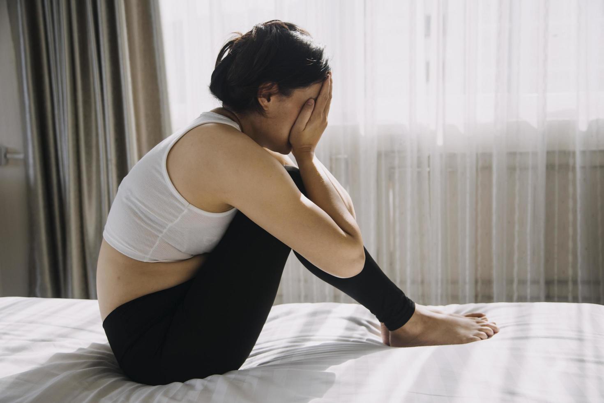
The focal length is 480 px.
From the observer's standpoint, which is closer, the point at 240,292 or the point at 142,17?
the point at 240,292

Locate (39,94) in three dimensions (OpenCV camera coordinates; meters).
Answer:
(-1.29, -0.52, 2.36)

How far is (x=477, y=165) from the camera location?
2.06 meters

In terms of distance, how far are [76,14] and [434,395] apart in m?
2.26

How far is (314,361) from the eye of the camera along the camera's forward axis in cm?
92

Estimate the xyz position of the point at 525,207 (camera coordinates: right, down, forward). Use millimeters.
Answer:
(951, 24, 2047)

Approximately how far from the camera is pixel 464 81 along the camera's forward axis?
6.56 ft

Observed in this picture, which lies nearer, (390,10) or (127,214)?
(127,214)

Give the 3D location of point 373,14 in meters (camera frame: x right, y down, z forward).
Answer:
(0.30, -0.79, 2.02)

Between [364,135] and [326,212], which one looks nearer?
[326,212]

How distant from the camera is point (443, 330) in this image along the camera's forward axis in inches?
44.2

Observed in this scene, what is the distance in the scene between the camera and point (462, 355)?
0.87 meters

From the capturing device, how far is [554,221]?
2045mm

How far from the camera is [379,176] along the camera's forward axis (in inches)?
83.9

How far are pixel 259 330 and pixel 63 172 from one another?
183cm

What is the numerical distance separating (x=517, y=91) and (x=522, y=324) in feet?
4.02

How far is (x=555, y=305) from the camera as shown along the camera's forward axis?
1.16 meters

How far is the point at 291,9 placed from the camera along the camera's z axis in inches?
82.3

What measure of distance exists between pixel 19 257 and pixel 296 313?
1.83 metres

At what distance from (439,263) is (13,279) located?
209 centimetres

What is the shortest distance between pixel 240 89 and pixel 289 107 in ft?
0.40
